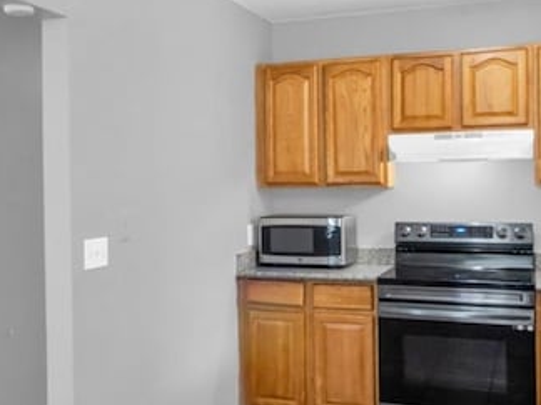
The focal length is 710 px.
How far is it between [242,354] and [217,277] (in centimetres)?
56

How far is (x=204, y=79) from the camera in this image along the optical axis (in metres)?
3.79

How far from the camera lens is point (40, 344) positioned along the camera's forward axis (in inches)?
163

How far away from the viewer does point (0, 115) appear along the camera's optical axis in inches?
152

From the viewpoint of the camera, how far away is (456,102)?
4.10 meters

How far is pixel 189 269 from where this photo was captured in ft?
11.8

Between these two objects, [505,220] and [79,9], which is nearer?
[79,9]

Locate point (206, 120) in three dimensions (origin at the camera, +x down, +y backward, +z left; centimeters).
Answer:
(-44, -381, 35)

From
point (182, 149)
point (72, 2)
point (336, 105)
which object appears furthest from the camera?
point (336, 105)

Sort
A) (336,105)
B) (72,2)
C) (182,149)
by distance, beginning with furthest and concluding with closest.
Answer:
(336,105) → (182,149) → (72,2)

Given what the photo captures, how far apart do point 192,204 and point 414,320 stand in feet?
4.34

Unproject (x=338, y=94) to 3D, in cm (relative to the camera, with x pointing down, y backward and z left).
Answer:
(-64, -432, -39)

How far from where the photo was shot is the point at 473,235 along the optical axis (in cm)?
429

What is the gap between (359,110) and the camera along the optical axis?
14.0ft

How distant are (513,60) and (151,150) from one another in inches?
81.2

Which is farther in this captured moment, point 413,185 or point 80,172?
point 413,185

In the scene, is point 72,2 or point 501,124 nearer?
point 72,2

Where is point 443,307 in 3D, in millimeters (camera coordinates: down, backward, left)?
(548, -3789, -890)

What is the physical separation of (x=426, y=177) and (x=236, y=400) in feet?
5.83

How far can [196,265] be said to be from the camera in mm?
3686

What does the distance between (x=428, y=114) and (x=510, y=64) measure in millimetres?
489

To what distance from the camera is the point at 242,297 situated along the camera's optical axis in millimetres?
4204

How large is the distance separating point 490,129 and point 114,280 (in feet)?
7.47
